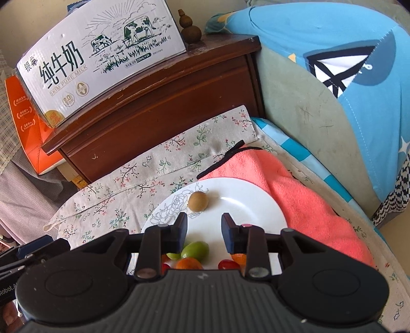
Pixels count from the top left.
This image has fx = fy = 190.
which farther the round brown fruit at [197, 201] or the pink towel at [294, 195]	the round brown fruit
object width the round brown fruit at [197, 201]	2.8 cm
